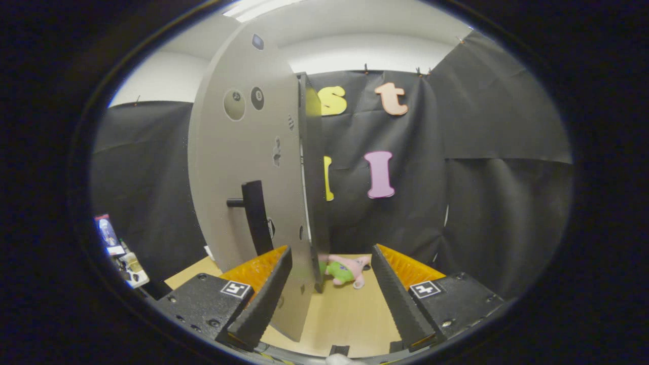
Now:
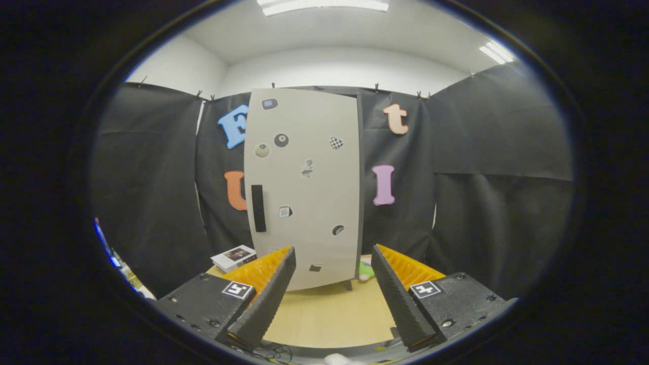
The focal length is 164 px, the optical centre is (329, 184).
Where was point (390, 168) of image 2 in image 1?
[387, 155]
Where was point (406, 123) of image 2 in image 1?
[404, 103]
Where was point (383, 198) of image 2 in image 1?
[380, 190]
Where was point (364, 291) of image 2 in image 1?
[336, 298]
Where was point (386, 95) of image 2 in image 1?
[378, 75]
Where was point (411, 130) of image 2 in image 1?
[412, 110]
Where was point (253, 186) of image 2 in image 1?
moved
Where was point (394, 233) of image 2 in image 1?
[396, 231]
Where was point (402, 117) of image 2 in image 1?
[399, 96]
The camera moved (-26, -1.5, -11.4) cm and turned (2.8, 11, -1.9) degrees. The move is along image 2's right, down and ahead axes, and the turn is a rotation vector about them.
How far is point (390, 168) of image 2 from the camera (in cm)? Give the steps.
In image 1: (387, 155)
Lens distortion: too large to triangulate
Depth ≈ 109.9 cm
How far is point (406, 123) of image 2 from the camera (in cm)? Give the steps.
In image 1: (404, 103)
Lens distortion: too large to triangulate
Depth ≈ 110.3 cm
